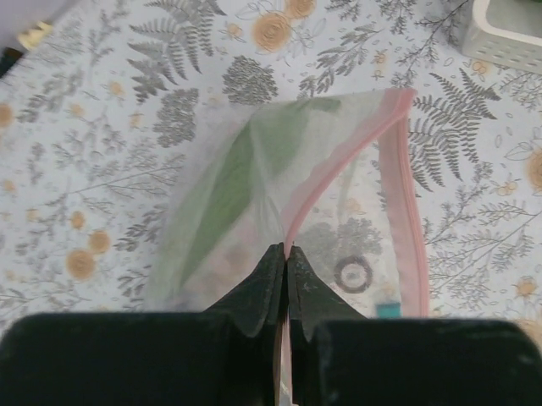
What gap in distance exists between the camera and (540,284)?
344 mm

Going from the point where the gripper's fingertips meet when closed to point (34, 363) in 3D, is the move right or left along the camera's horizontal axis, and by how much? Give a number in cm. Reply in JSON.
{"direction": "left", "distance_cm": 2.7}

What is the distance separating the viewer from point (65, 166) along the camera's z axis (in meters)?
0.458

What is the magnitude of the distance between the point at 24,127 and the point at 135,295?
251 millimetres

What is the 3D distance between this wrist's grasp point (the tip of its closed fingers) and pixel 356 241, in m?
0.250

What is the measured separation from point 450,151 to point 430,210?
0.062 meters

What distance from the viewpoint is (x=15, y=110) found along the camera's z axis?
1.536 feet

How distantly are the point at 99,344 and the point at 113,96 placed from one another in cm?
45.8

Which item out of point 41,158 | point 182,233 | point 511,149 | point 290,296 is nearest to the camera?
point 290,296

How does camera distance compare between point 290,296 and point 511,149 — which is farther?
point 511,149

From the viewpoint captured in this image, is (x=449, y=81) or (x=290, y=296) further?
(x=449, y=81)

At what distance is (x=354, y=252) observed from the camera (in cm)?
38.4

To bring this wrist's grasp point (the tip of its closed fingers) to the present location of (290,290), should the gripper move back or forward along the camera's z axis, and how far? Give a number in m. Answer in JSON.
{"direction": "back", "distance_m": 0.051}

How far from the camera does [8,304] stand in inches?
19.48

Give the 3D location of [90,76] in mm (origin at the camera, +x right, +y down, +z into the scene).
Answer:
(-213, -149, 441)

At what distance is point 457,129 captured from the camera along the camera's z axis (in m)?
0.352

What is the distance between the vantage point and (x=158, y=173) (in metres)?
0.430

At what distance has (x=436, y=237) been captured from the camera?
14.34 inches

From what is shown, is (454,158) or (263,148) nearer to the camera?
(454,158)

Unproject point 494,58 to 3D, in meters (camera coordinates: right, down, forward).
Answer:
(0.207, -0.133, 0.323)

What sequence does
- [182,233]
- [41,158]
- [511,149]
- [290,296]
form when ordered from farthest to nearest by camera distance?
[41,158] > [182,233] > [511,149] > [290,296]

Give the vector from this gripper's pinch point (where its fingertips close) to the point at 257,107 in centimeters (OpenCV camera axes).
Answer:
(-2.1, -12.3, 24.8)

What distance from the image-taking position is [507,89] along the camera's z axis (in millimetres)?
338

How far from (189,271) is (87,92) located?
0.800ft

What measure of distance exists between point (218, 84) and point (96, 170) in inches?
7.18

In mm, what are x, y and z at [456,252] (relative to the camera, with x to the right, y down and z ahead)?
(190, 51, 361)

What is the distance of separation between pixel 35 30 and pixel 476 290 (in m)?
0.586
